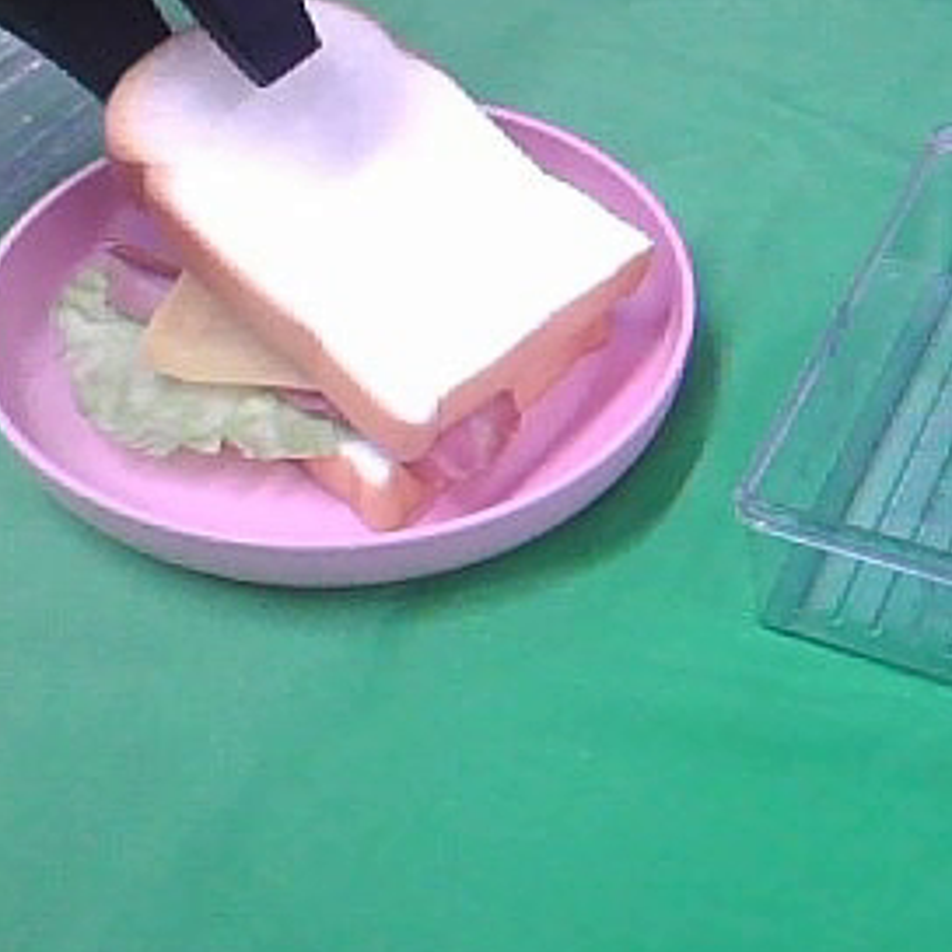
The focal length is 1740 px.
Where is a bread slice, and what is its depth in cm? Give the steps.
Position in the image: (348, 201)
Edges: (249, 329), (464, 94)
Size in pixels = √((464 - 249)² + (329 - 94)²) = 319 px
Physical size ≈ 9.3 cm
Distance = focal length · physical size / size in pixels = 1740 · 9.3 / 319 = 50.7 cm
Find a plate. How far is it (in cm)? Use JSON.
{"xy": [232, 516], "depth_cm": 47.9}
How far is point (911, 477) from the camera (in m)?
0.510
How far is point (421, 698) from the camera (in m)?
0.450
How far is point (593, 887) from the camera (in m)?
0.415
